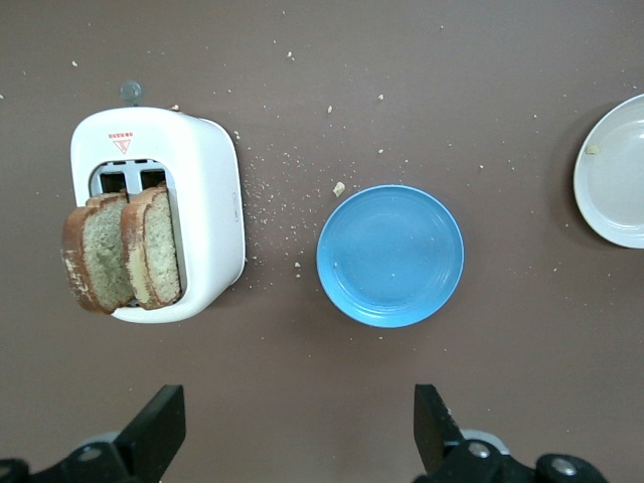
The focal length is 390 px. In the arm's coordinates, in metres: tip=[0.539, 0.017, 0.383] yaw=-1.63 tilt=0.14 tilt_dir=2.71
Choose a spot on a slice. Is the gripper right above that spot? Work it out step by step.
Slice: pixel (93, 246)
Where the gripper would land: (332, 230)
Error right in the picture ≈ -0.203 m
Error up in the picture ≈ 0.025 m (measured parallel to the ground, though from here the point appears below the landing spot)
Picture right, in the arm's axes = (cos(yaw), sin(yaw)) = (cos(-1.63), sin(-1.63)) = (-0.059, -0.998)
Picture up, in the arm's axes = (-sin(yaw), cos(yaw)) = (0.998, -0.059)
Move = error right × picture right + error up × picture up = -0.203 × (-0.059, -0.998) + 0.025 × (0.998, -0.059) = (0.037, 0.201) m
Goal = tip + move = (0.539, 0.017) + (0.037, 0.201) = (0.576, 0.218) m
Length of the move = √(0.037² + 0.201²) = 0.204 m
Lined up (within 0.02 m)? 0.204 ≥ 0.02, so no
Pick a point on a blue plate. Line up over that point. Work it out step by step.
Blue plate: pixel (389, 246)
Where the gripper would land: (332, 230)
Error right in the picture ≈ 0.080 m
Error up in the picture ≈ -0.024 m
Picture right, in the arm's axes = (cos(yaw), sin(yaw)) = (cos(-1.63), sin(-1.63)) = (-0.059, -0.998)
Picture up, in the arm's axes = (-sin(yaw), cos(yaw)) = (0.998, -0.059)
Move = error right × picture right + error up × picture up = 0.080 × (-0.059, -0.998) + (-0.024) × (0.998, -0.059) = (-0.029, -0.078) m
Goal = tip + move = (0.539, 0.017) + (-0.029, -0.078) = (0.510, -0.061) m
Length of the move = √((-0.029)² + (-0.078)²) = 0.083 m
Lined up to begin with (within 0.02 m)? 0.083 ≥ 0.02, so no
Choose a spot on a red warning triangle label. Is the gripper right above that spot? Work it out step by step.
Red warning triangle label: pixel (124, 143)
Where the gripper would land: (332, 230)
Error right in the picture ≈ -0.193 m
Error up in the picture ≈ 0.114 m
Picture right, in the arm's axes = (cos(yaw), sin(yaw)) = (cos(-1.63), sin(-1.63)) = (-0.059, -0.998)
Picture up, in the arm's axes = (-sin(yaw), cos(yaw)) = (0.998, -0.059)
Move = error right × picture right + error up × picture up = -0.193 × (-0.059, -0.998) + 0.114 × (0.998, -0.059) = (0.125, 0.186) m
Goal = tip + move = (0.539, 0.017) + (0.125, 0.186) = (0.664, 0.203) m
Length of the move = √(0.125² + 0.186²) = 0.224 m
Lined up (within 0.02 m)? 0.224 ≥ 0.02, so no
